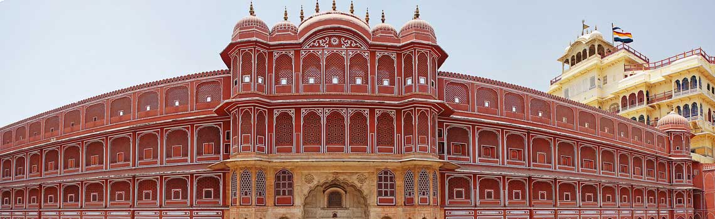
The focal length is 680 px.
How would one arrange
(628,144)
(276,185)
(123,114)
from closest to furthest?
1. (276,185)
2. (123,114)
3. (628,144)

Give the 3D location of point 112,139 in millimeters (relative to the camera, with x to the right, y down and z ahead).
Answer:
(-14261, 1771, 39500)

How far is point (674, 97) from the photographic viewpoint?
56969 millimetres

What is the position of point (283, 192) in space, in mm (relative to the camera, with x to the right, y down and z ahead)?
(-3513, 3928, 32062)

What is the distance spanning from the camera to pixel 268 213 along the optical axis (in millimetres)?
31625

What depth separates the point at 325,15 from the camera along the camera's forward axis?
1348 inches

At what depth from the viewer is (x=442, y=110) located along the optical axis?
34938mm

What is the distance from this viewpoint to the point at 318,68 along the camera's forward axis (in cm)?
3356

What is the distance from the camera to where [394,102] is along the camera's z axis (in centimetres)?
3306

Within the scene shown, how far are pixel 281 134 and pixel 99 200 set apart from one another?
44.7 feet

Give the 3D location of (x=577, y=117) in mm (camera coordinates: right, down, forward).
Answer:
(14289, 549, 43969)

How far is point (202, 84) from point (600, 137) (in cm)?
2634

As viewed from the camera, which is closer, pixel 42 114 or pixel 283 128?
pixel 283 128

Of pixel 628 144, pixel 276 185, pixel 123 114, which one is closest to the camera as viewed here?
pixel 276 185

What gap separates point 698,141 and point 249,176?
4152cm

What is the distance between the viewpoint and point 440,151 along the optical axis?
3650cm

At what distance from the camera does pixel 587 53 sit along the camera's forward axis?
6494cm

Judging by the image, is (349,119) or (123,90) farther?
(123,90)

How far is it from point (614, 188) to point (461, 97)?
15.4 metres

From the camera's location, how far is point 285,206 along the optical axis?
31.8m

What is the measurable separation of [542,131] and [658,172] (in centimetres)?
1524

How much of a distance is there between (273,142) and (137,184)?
9943mm

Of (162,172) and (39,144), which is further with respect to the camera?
(39,144)
